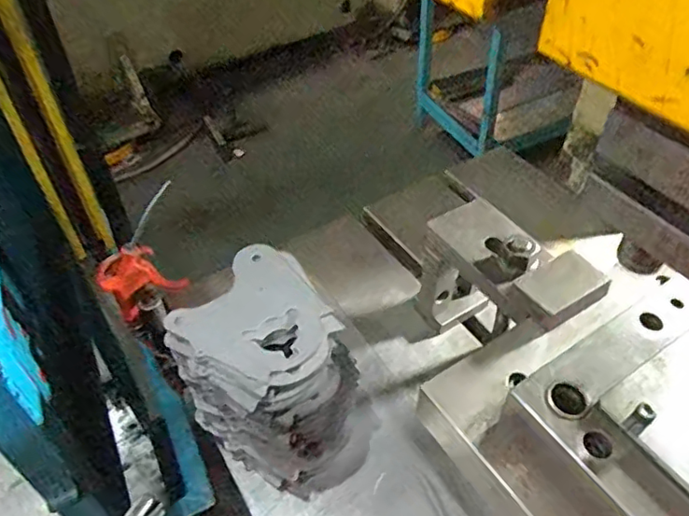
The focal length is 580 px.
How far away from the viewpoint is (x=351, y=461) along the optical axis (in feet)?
1.961

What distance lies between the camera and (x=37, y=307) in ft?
2.429

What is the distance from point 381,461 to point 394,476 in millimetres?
20

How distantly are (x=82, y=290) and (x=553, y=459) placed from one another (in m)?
0.606

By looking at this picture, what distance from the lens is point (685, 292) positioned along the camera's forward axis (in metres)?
0.493

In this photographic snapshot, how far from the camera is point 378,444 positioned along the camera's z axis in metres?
0.608

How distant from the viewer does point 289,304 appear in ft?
1.782

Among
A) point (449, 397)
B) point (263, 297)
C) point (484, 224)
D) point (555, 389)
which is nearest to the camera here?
point (555, 389)

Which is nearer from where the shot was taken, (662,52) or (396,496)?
(662,52)

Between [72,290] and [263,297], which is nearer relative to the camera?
[263,297]

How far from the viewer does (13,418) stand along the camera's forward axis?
482 millimetres

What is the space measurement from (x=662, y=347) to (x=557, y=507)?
14.7cm

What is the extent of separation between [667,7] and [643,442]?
1.157 feet

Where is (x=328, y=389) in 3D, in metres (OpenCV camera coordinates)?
(-0.015, 0.121, 0.541)

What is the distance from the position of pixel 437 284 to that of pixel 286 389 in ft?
0.810

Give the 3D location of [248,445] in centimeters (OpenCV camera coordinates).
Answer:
(-9.4, 18.6, 58.6)

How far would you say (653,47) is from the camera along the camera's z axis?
0.426 ft

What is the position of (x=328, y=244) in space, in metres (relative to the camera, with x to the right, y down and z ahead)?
(-0.023, -0.021, 0.851)

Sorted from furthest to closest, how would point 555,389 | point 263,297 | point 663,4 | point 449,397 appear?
point 263,297, point 449,397, point 555,389, point 663,4

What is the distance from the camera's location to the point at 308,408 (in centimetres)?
53.6

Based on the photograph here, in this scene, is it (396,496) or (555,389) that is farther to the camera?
(396,496)

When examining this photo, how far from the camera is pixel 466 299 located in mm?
723

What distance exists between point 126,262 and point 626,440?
0.544 meters
